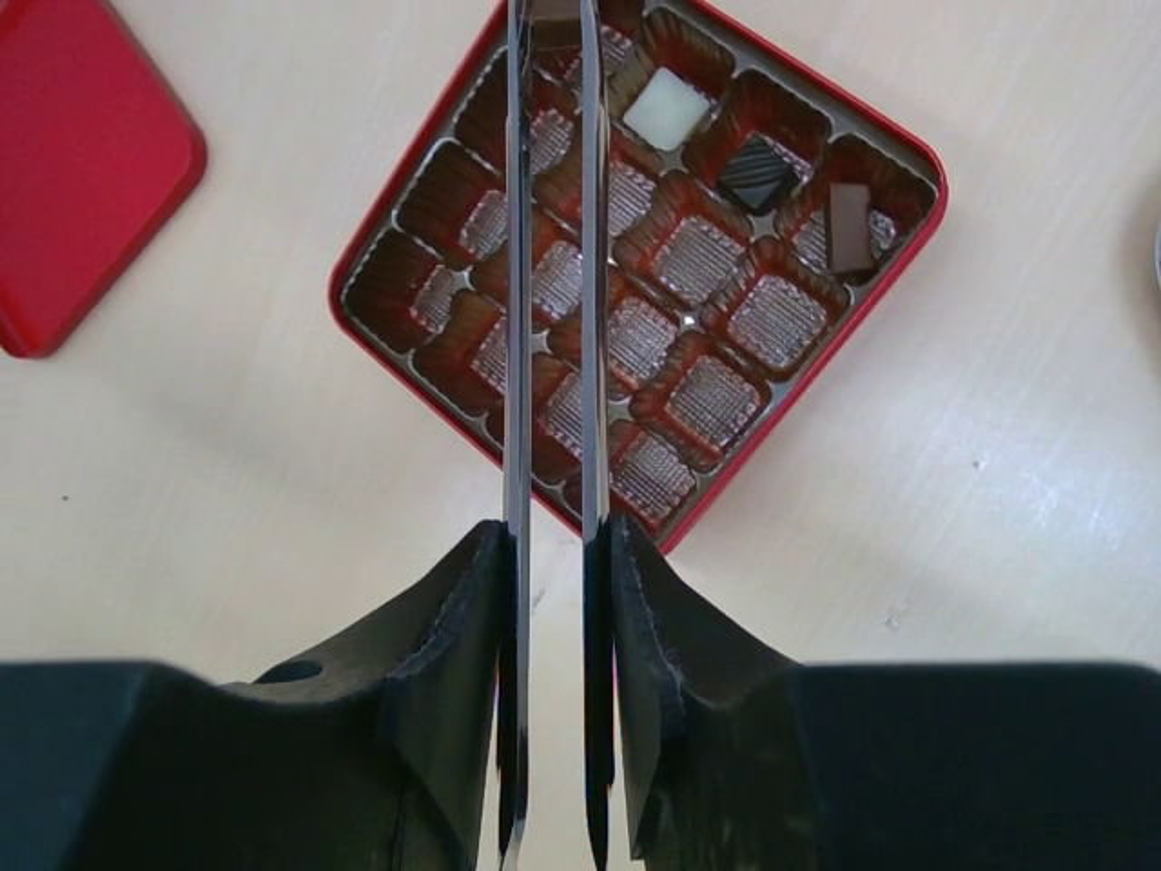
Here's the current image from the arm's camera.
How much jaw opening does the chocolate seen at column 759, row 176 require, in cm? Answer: 2.4
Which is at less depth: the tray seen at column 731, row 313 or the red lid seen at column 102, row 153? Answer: tray
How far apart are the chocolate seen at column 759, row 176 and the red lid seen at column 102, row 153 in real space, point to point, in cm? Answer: 37.4
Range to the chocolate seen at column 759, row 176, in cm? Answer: 28.4
